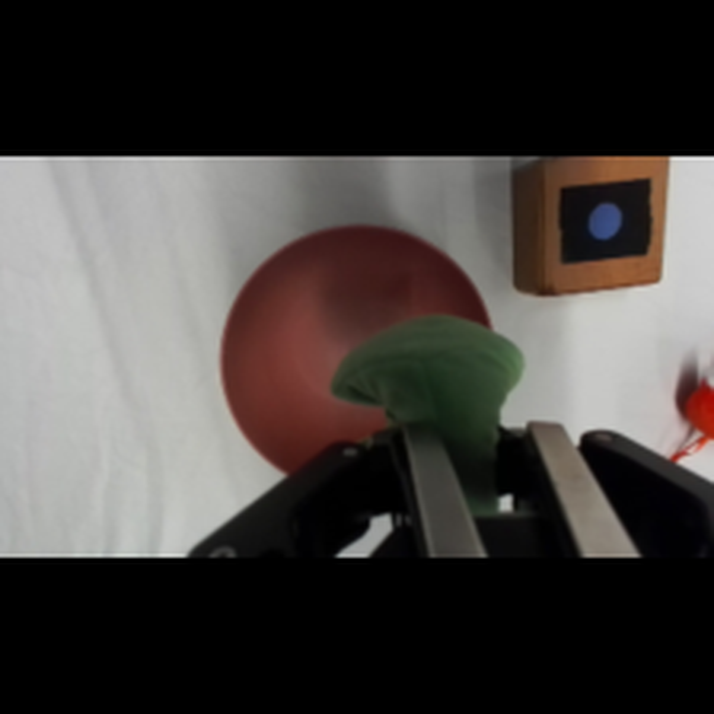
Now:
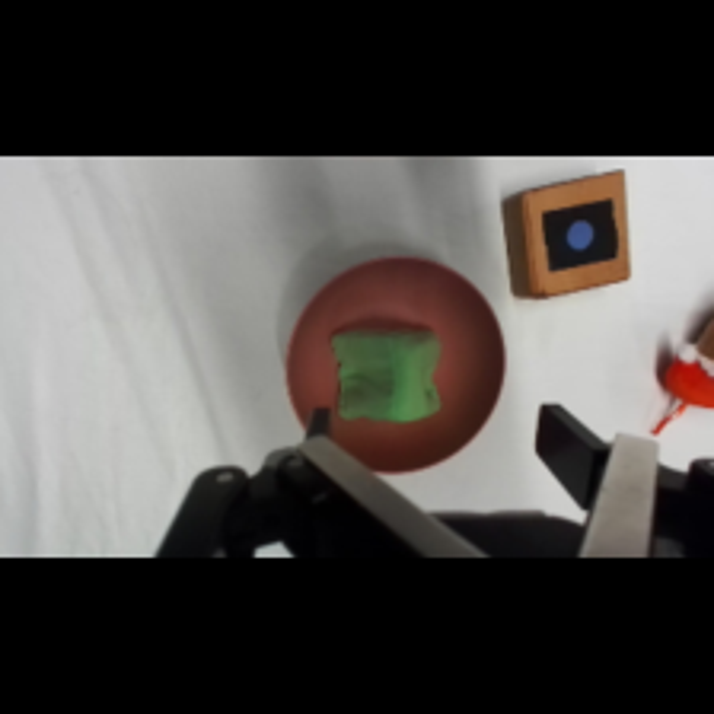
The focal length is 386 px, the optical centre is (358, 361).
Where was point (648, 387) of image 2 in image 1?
[665, 413]
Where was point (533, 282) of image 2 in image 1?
[540, 274]
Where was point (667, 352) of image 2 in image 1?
[693, 374]
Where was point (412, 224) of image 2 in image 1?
[401, 192]
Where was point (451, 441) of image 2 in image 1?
hidden
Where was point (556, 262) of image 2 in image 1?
[570, 252]
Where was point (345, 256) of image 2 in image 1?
[317, 224]
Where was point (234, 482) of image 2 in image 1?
on the gripper
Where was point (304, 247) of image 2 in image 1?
[268, 208]
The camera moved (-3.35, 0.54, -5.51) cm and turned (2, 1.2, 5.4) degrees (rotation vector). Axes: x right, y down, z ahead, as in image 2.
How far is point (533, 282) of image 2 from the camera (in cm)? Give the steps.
Same point in image 1: (540, 274)
Lens distortion: small
Corrected for the turn = (540, 274) rotated by (-2, -1.2, -5.4) degrees = (521, 273)
Parallax in x = 521 - 533 = -12 px
Pixels from centre = 521 - 358 = 163 px
Depth = (focal length * move right - pixels from centre * move ahead) / parallax = (386 * (-3.35) - 163 * (-5.51)) / (-12) = (-1293.1 - (-898.13)) / (-12) = -394.97 / (-12) = 32.9 cm
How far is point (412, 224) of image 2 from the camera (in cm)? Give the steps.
Same point in image 1: (401, 192)
Lens distortion: small
Corrected for the turn = (401, 192) rotated by (-2, -1.2, -5.4) degrees = (377, 205)
Parallax in x = 377 - 412 = -35 px
Pixels from centre = 377 - 358 = 19 px
Depth = (focal length * move right - pixels from centre * move ahead) / parallax = (386 * (-3.35) - 19 * (-5.51)) / (-35) = (-1293.1 - (-104.69)) / (-35) = -1188.41 / (-35) = 34.0 cm
